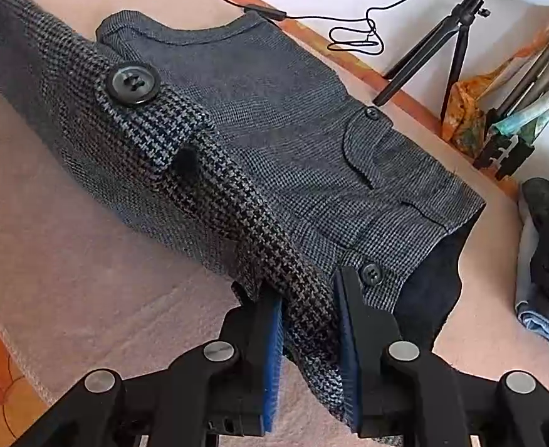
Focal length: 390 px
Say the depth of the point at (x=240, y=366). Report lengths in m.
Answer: 0.078
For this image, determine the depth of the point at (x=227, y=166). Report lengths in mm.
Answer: 103
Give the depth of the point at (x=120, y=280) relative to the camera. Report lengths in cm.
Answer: 21.7
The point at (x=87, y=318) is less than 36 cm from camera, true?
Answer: yes
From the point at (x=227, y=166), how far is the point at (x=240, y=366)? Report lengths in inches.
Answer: 2.1
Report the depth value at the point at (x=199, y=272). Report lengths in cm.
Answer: 24.2
